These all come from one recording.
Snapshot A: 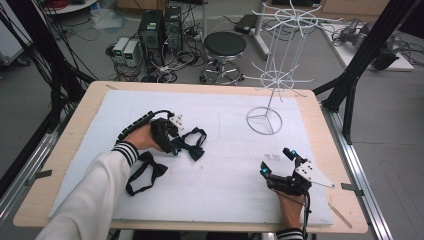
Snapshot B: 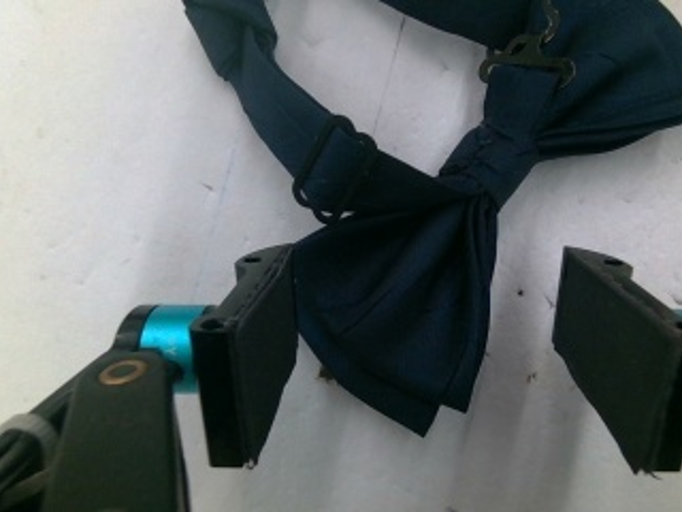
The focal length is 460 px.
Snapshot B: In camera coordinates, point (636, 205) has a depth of 11.0 cm.
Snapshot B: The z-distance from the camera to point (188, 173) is 13.0 cm.
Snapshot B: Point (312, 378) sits 11.9 cm from the camera.
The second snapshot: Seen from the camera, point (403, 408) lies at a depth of 10.3 cm.
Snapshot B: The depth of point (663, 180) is 11.0 cm.
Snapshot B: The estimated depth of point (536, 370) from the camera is 11.1 cm.
